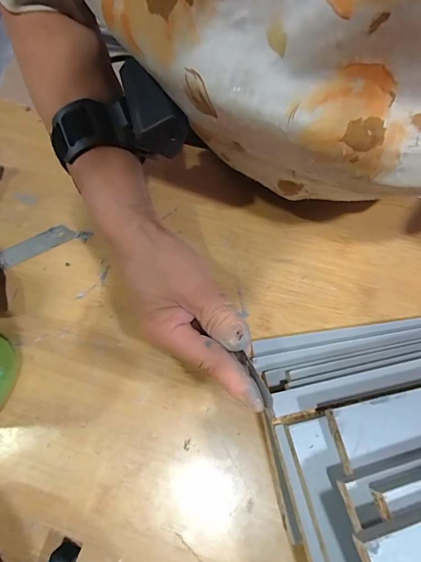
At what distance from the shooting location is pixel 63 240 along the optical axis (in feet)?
1.048

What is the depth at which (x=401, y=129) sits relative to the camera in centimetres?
20.1

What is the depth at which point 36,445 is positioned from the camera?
254 millimetres

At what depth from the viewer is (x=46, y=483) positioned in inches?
9.64

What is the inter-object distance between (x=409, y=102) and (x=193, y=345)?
173 millimetres

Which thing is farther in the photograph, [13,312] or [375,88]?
[13,312]

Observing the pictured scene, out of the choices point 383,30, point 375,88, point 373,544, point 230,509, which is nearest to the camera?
point 373,544

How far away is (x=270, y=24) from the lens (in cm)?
20.1

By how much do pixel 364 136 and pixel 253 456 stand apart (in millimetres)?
220

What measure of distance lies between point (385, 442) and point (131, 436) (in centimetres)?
17.5

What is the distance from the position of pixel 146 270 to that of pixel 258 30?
0.143 meters

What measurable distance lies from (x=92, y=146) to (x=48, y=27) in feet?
0.294

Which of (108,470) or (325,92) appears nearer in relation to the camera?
(325,92)

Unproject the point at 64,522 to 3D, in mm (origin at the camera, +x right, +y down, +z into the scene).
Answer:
(-104, 173, 235)

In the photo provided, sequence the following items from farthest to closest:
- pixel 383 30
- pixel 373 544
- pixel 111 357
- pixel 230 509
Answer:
pixel 111 357, pixel 230 509, pixel 383 30, pixel 373 544

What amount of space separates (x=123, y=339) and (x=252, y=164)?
0.170m

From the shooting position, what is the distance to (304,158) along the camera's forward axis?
0.229 meters

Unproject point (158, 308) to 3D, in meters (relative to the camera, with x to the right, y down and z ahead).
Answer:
(-0.033, 0.017, 0.215)

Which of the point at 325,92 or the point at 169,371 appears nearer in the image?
the point at 325,92

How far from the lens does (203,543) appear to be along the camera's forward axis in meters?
0.233

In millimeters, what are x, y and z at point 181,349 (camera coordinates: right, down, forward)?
(-18, 42, 213)

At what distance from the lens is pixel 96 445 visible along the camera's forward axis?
256 millimetres

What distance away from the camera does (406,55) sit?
18.2 cm
